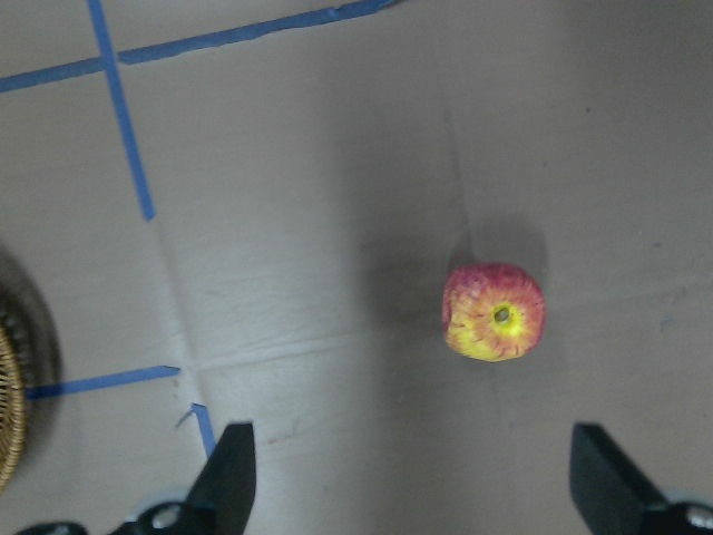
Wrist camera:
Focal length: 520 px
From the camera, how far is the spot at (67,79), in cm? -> 38.1 centimeters
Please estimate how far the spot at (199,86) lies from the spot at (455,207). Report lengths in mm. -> 207 millimeters
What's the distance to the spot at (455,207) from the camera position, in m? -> 0.391 meters
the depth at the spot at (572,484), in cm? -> 13.6 centimeters
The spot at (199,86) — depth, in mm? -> 378 millimeters
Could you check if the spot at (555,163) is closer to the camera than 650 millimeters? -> yes
